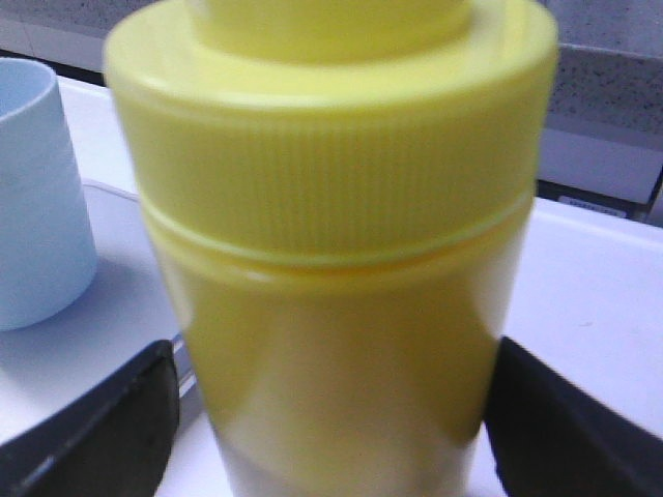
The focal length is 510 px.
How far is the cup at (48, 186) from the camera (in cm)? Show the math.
Actual size ≈ 9.2 cm
Endpoints: (48, 67), (48, 317)
Size in pixels = 317 − 67 = 250 px
Depth = focal length × actual size / size in pixels = 510 × 9.2 / 250 = 18.8 cm
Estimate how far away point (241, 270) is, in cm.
6.7
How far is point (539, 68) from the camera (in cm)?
8.6
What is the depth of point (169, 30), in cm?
8.4
